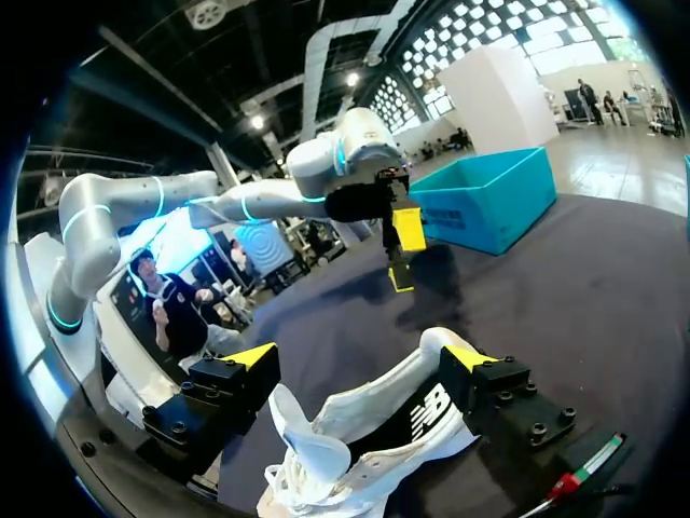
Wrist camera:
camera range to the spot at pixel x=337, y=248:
371.0 cm
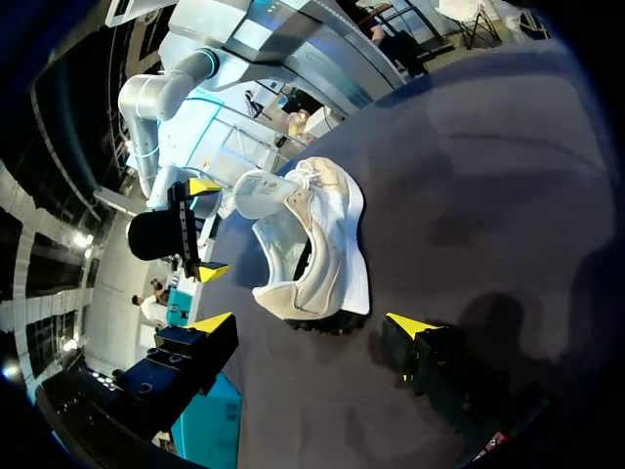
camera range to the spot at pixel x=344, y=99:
63.1 cm
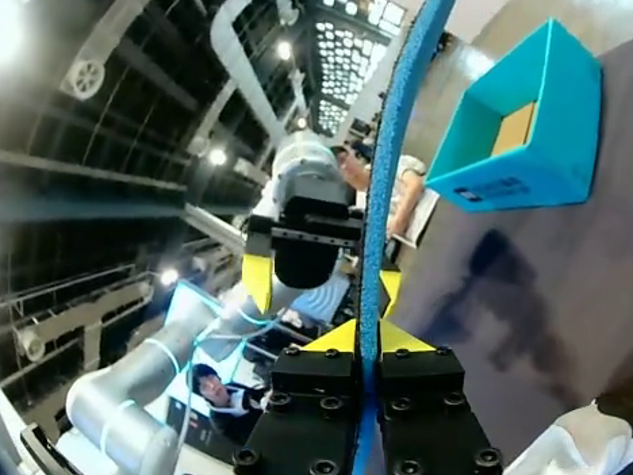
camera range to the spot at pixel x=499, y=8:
308.6 cm
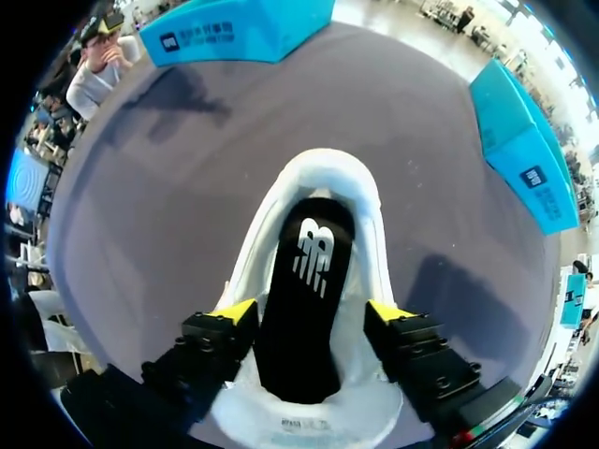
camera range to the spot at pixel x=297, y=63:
24.4 cm
